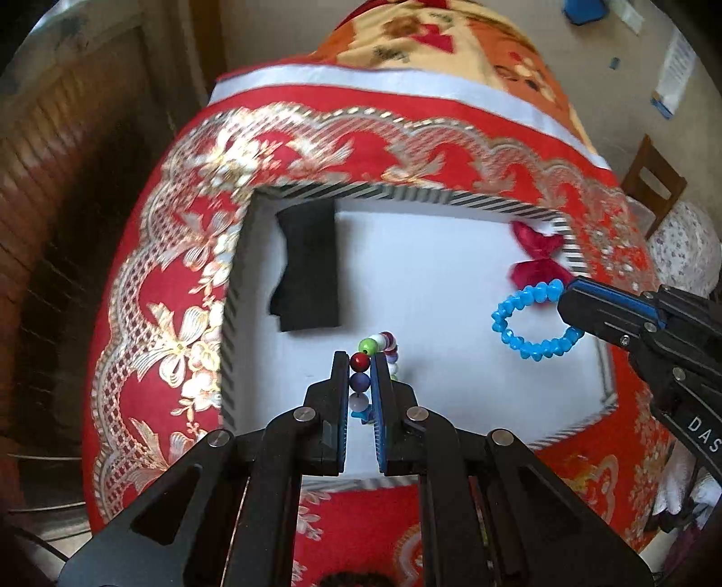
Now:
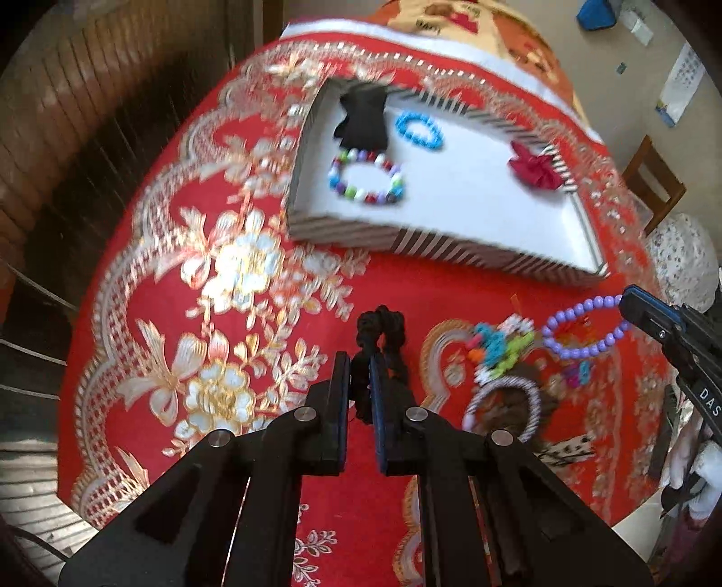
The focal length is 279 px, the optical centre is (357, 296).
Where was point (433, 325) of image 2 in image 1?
[403, 530]
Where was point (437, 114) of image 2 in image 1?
[412, 208]
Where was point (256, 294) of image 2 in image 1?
hidden
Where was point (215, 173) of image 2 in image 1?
[151, 368]
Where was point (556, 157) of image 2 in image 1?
[566, 234]
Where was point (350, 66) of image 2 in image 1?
[293, 140]
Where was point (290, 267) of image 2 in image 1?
hidden
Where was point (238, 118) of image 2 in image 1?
[162, 266]
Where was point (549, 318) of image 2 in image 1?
hidden
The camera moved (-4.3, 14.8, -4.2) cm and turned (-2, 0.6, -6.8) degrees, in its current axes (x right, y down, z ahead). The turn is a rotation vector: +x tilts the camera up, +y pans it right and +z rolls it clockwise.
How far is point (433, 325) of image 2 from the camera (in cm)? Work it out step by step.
In image 1: (403, 530)
Lens distortion: too large to triangulate
Depth: about 19.8 cm
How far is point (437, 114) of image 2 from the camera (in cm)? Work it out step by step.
In image 1: (412, 208)
Lens distortion: too large to triangulate
Depth: about 29.1 cm
